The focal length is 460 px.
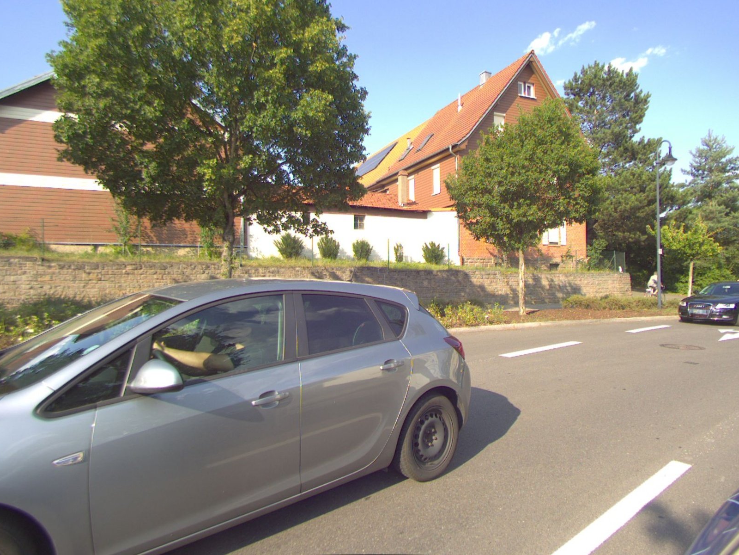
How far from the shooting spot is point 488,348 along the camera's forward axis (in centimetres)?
941

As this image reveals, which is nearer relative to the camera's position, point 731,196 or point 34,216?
point 34,216

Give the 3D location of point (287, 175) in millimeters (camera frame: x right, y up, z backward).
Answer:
(-2159, 2575, -12074)

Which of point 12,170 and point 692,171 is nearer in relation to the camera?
point 12,170

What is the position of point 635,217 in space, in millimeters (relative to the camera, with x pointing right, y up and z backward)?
(19135, 4157, -32725)

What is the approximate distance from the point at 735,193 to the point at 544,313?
25.1 metres

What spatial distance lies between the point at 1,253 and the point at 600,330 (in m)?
19.6

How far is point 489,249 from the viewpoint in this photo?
26.7 metres

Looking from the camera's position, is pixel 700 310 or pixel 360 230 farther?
pixel 360 230

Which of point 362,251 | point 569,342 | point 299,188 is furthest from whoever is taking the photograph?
point 362,251

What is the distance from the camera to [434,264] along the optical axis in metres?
22.6

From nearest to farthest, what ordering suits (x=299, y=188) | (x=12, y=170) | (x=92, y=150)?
(x=92, y=150)
(x=299, y=188)
(x=12, y=170)

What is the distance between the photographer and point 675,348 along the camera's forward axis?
953 cm

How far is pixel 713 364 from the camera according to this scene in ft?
25.5

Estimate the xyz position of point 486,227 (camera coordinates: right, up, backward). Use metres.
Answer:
(4.08, 1.67, -15.90)

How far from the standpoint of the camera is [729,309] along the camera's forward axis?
14.8 metres

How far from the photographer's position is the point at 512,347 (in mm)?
9592

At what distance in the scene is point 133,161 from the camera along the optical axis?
9435mm

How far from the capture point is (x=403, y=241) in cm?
2490

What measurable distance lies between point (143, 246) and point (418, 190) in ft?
55.5

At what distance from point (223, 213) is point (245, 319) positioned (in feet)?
27.0

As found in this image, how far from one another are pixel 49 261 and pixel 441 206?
63.4ft

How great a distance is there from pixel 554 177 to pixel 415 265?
9425mm
